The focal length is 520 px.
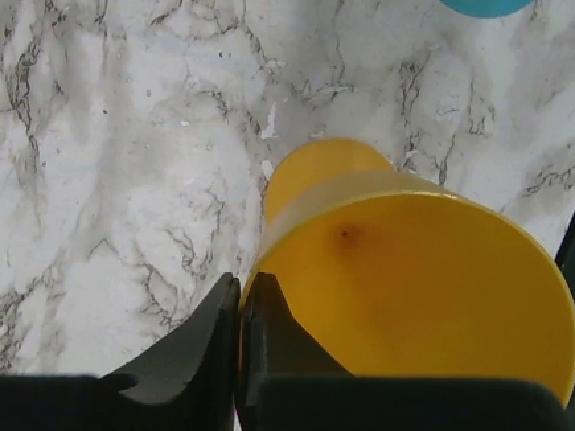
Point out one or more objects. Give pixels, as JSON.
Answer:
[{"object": "upright orange-yellow wine glass", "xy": [413, 280]}]

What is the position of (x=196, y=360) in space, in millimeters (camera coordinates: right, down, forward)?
(-15, 23, 83)

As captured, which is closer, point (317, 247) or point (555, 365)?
point (555, 365)

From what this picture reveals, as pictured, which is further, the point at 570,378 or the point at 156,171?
the point at 156,171

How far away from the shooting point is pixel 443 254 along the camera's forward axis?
17.1 centimetres

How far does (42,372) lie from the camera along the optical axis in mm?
305

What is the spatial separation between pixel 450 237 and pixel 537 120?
0.492ft

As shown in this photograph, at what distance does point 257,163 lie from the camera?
0.911 feet

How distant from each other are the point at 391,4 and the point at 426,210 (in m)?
0.14

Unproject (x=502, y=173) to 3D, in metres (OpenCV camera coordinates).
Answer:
(0.116, -0.023, 0.283)

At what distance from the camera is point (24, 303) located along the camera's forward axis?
0.29 metres

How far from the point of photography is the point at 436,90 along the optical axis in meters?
0.27

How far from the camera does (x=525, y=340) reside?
143 mm

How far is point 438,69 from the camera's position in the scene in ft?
0.88

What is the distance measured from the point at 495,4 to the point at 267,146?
0.439ft

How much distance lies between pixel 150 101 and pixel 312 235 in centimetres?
12.6

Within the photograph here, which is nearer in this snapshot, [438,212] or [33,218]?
[438,212]

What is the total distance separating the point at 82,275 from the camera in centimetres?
29.0
